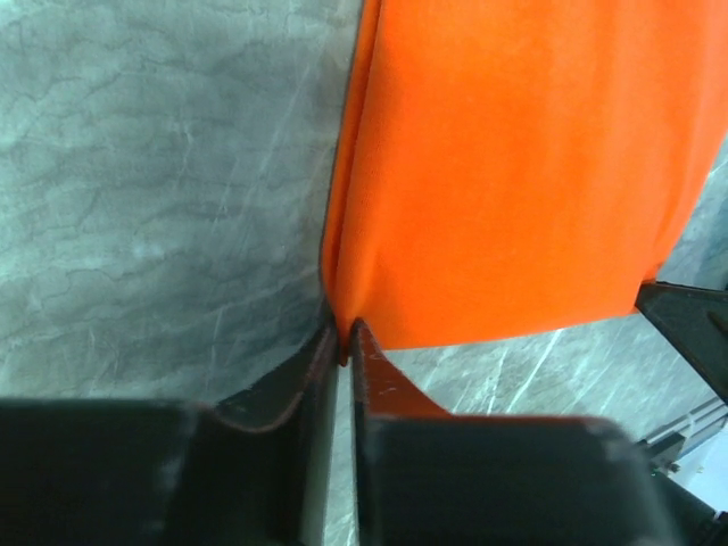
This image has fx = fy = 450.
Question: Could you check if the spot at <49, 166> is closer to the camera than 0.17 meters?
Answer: Yes.

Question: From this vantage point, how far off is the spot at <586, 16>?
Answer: 0.149 meters.

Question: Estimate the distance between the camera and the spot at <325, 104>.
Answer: 0.120 meters.

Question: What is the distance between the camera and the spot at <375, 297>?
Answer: 0.149 meters.

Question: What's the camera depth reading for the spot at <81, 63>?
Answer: 0.089 meters.

